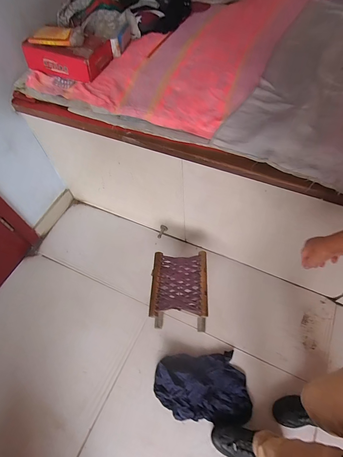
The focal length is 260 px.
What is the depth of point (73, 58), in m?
1.094
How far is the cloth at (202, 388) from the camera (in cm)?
106.6
